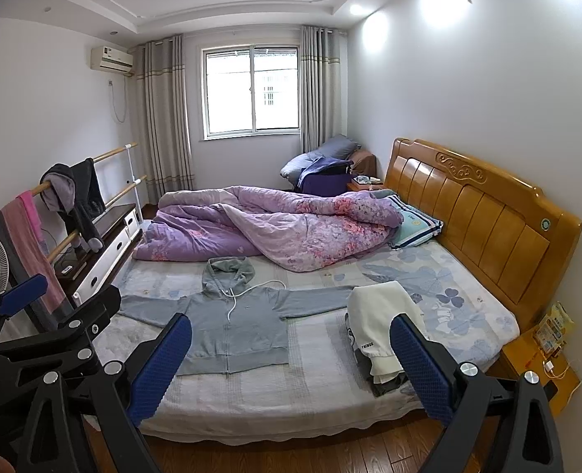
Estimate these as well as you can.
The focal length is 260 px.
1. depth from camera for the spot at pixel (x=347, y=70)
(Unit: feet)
Looks like 10.1 ft.
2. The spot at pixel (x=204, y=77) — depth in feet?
Somewhere near 9.7 ft.
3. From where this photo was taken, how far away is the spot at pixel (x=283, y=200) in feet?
Approximately 5.7 ft.
